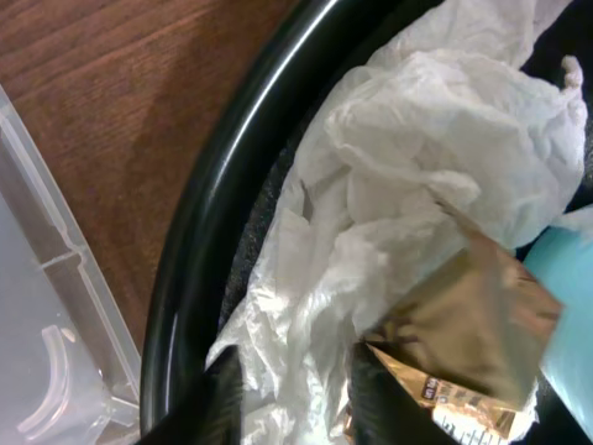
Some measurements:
### For this image, determine the depth of the wrapper @ (471,323).
0.080 metres

### For this image, determine the depth of the napkin @ (435,136).
0.086 metres

### For this image, determine the depth of the spot at pixel (258,77).
0.098 metres

### For this image, determine the depth of the spot at pixel (350,94).
0.097 metres

### For this image, determine the depth of the spot at pixel (115,399).
0.133 metres

### For this image, determine the depth of the spot at pixel (361,349).
0.088 metres

### How far are the wrapper @ (471,323) and the napkin @ (435,136) from each other?
0.039 metres

### How far from the camera would you say the spot at pixel (399,292) is?
0.086 metres

